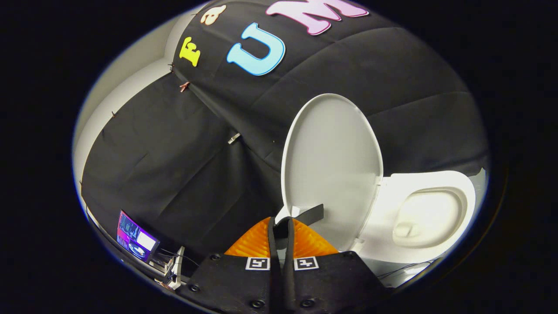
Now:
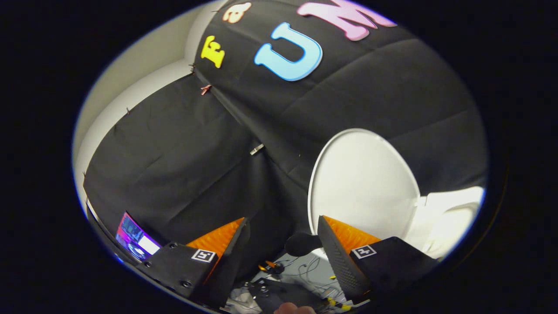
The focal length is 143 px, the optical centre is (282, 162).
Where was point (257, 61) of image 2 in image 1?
[229, 59]
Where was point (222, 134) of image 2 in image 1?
[202, 127]
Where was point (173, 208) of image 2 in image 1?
[163, 200]
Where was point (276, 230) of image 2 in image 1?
[259, 214]
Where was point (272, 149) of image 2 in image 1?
[248, 137]
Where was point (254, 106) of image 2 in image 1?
[229, 99]
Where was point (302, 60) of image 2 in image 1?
[268, 57]
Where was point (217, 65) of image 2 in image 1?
[194, 64]
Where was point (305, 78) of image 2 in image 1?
[270, 73]
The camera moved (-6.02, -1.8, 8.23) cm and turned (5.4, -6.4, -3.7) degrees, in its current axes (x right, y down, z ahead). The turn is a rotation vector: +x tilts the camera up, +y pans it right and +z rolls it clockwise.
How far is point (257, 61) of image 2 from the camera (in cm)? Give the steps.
Match in image 1: (229, 59)
Lens distortion: too large to triangulate
Depth ≈ 57.5 cm
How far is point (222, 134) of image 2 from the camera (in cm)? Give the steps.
Match in image 1: (202, 127)
Lens distortion: too large to triangulate
Depth ≈ 94.2 cm
